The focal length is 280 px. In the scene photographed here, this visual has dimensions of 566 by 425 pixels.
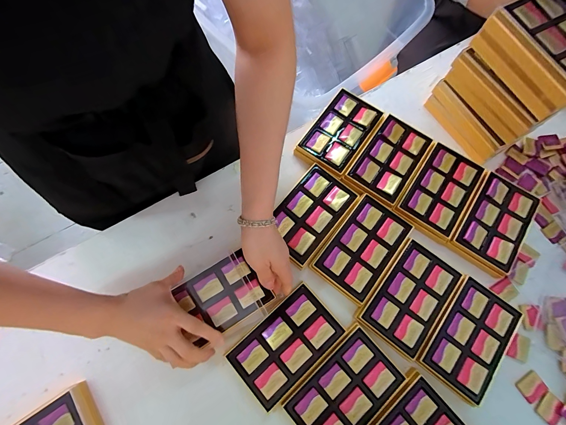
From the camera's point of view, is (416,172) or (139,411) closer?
(139,411)

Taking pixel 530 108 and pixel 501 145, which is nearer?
pixel 530 108

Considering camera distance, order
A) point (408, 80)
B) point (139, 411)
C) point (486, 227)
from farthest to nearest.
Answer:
point (408, 80)
point (486, 227)
point (139, 411)

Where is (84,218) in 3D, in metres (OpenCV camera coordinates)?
(-0.353, 0.011, 0.495)

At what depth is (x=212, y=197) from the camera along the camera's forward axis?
52.3 centimetres

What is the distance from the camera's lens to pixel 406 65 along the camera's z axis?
961 millimetres

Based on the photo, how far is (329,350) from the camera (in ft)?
1.395

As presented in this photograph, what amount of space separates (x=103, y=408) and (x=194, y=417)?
135 millimetres

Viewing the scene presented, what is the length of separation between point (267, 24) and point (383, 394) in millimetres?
500

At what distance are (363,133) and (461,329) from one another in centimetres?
37.0

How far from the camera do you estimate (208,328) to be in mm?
386

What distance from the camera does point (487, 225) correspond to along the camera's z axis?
486 millimetres

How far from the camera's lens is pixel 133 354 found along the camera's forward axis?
1.486ft

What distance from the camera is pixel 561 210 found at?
1.679 feet

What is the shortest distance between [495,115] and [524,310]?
0.337m

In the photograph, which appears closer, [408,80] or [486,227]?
[486,227]

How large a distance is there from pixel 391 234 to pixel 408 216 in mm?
50

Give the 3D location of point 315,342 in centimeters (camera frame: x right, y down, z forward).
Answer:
(4.9, 19.8, 42.7)

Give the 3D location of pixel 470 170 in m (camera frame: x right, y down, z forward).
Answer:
(0.350, -0.078, 0.521)

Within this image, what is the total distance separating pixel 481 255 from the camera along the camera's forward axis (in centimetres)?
47.3

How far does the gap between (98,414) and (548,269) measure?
2.560ft

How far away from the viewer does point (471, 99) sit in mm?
500

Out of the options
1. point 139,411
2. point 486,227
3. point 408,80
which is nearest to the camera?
point 139,411
